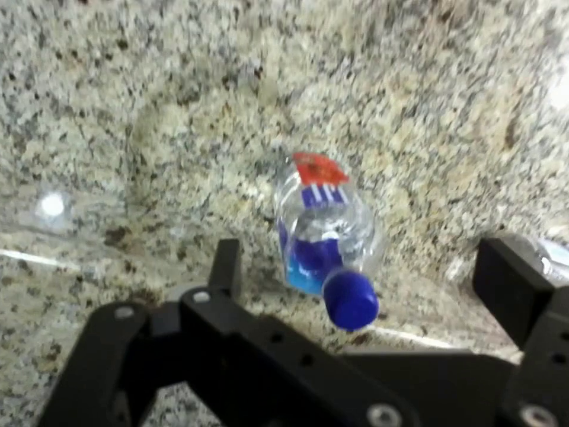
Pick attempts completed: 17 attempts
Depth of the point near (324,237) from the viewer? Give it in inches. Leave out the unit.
11.5

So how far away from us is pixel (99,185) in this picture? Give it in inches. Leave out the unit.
15.3

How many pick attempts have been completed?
17 pick attempts have been completed.

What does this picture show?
A clear plastic bottle stands on a speckled stone surface, with a black gripper at the bottom of the view.

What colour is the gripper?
The gripper is black.

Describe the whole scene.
A small transparent bottle with a coloured label is on a shiny, speckled stone surface. Dark gripper parts with visible screws reach in along the bottom edge, and another clear, shiny object is partly visible at the right. Bright reflections show on the stone.

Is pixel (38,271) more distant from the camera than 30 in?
No

